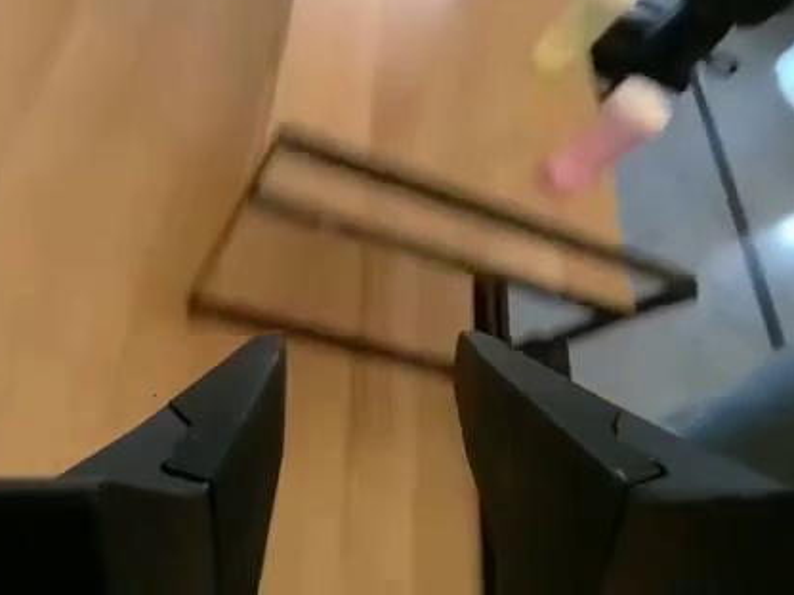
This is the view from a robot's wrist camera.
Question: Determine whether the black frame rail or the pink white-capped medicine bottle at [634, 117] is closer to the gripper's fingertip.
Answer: The black frame rail

